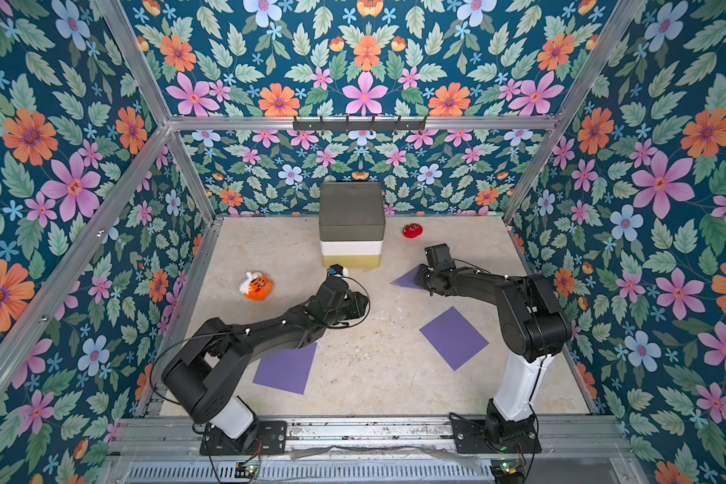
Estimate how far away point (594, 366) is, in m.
0.857
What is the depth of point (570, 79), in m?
0.871
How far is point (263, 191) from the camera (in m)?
1.176
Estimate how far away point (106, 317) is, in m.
0.748
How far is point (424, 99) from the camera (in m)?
0.911
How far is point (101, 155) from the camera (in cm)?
72.8
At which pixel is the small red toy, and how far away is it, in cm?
(411, 231), 113.8 cm
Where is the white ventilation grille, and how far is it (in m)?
(382, 472), 0.713 m
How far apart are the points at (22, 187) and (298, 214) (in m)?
0.809
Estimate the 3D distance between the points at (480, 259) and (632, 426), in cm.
55.2
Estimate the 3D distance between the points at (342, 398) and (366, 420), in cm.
7.9
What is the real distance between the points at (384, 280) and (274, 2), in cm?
82.4
